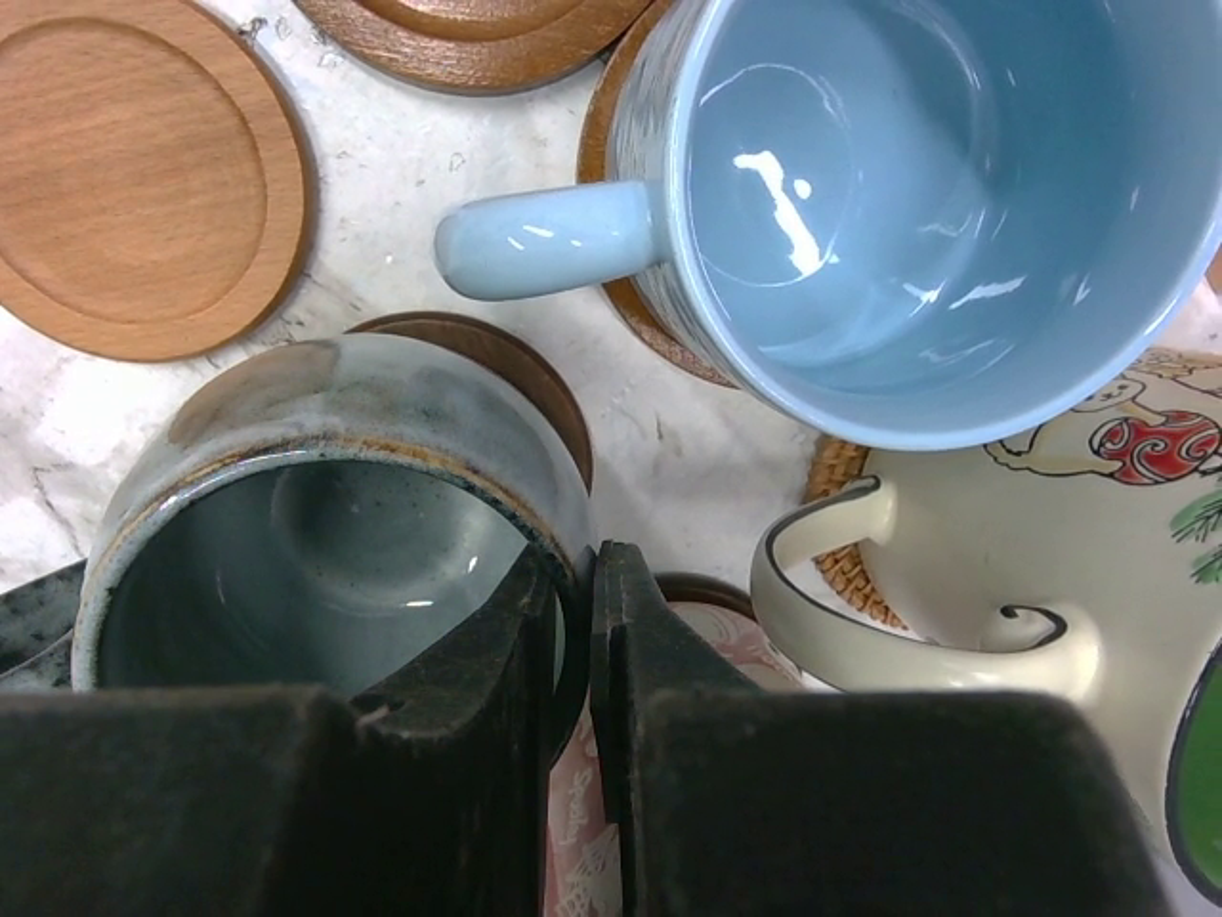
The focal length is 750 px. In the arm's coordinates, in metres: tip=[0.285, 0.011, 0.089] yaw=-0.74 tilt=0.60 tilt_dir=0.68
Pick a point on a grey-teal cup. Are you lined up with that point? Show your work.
Grey-teal cup: pixel (350, 488)
Going straight down, the gripper lands at: (562, 459)
Gap right in the image ≈ -0.053 m
Gap up in the image ≈ 0.002 m
Image right, in the arm's axes = (cos(yaw), sin(yaw)) = (cos(-0.74), sin(-0.74)) = (0.738, -0.674)
Image up, in the arm's axes = (-sin(yaw), cos(yaw)) = (0.674, 0.738)
Move = gap right · image right + gap up · image up = -0.053 · (0.738, -0.674) + 0.002 · (0.674, 0.738) = (-0.038, 0.037) m
New position = tip + move = (0.285, 0.011) + (-0.038, 0.037) = (0.247, 0.048) m
Length of the move = √((-0.038)² + 0.037²) = 0.053 m
Lined up (within 0.02 m)? 0.053 ≥ 0.02, so no
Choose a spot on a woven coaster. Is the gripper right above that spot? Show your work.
Woven coaster: pixel (837, 463)
Going straight down, the gripper lands at: (562, 459)
Gap right in the image ≈ 0.082 m
Gap up in the image ≈ -0.004 m
Image right, in the arm's axes = (cos(yaw), sin(yaw)) = (cos(-0.74), sin(-0.74)) = (0.738, -0.674)
Image up, in the arm's axes = (-sin(yaw), cos(yaw)) = (0.674, 0.738)
Move = gap right · image right + gap up · image up = 0.082 · (0.738, -0.674) + (-0.004) · (0.674, 0.738) = (0.058, -0.058) m
New position = tip + move = (0.285, 0.011) + (0.058, -0.058) = (0.343, -0.047) m
Length of the move = √(0.058² + (-0.058)²) = 0.082 m
Lined up (within 0.02 m)? 0.082 ≥ 0.02, so no
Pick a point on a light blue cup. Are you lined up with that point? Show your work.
Light blue cup: pixel (919, 218)
Going straight down, the gripper lands at: (562, 459)
Gap right in the image ≈ 0.091 m
Gap up in the image ≈ 0.066 m
Image right, in the arm's axes = (cos(yaw), sin(yaw)) = (cos(-0.74), sin(-0.74)) = (0.738, -0.674)
Image up, in the arm's axes = (-sin(yaw), cos(yaw)) = (0.674, 0.738)
Move = gap right · image right + gap up · image up = 0.091 · (0.738, -0.674) + 0.066 · (0.674, 0.738) = (0.112, -0.013) m
New position = tip + move = (0.285, 0.011) + (0.112, -0.013) = (0.397, -0.002) m
Length of the move = √(0.112² + (-0.013)²) = 0.113 m
Lined up (within 0.02 m)? 0.113 ≥ 0.02, so no
